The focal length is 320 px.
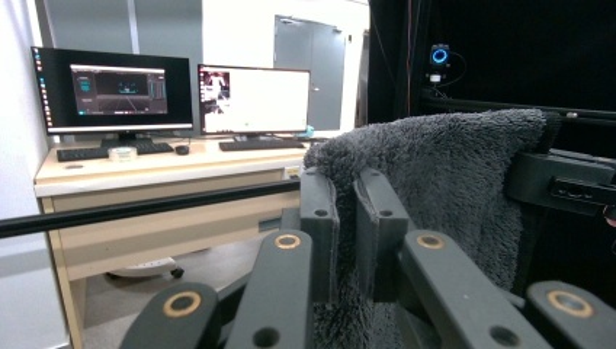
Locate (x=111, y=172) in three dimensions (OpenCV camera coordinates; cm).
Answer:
(-72.1, -0.9, 114.5)

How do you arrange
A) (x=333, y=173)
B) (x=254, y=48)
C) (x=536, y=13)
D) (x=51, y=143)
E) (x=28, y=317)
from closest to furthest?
(x=333, y=173) < (x=536, y=13) < (x=28, y=317) < (x=51, y=143) < (x=254, y=48)

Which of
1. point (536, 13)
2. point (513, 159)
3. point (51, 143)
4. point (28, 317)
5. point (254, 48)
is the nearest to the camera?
point (513, 159)

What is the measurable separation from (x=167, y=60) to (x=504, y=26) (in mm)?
1417

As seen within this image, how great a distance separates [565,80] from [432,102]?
0.46m

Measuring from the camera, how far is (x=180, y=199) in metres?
0.98

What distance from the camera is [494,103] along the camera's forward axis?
116.9 centimetres

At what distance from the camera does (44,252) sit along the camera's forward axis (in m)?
1.08

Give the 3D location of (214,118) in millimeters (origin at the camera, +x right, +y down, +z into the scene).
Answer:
(-489, -292, 1637)

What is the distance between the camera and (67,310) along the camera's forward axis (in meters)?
1.18

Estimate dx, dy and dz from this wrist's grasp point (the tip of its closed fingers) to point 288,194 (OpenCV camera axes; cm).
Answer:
(-11.2, 9.1, 149.1)

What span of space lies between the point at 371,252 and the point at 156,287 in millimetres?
1849

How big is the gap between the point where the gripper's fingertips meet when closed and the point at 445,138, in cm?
6.1

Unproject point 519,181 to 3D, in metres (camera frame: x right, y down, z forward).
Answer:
(0.103, 0.003, 0.153)

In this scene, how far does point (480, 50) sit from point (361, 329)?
1377 mm

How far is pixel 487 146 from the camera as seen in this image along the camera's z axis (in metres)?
0.15

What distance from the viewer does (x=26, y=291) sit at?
1084mm

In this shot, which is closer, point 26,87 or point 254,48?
point 26,87

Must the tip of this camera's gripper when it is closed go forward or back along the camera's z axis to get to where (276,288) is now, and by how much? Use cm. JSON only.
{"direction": "back", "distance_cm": 5.9}

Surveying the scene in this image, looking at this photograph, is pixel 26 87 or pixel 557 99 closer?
pixel 557 99

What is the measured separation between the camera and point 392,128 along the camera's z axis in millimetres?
120

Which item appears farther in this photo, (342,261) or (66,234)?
(66,234)

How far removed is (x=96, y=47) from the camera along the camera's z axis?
1523mm

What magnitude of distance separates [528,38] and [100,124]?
1.74 meters

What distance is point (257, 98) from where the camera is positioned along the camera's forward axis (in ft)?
5.59

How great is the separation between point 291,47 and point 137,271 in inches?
129.56

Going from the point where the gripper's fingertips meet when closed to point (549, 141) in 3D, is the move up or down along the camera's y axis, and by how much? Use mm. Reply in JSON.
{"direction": "up", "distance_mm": 24}
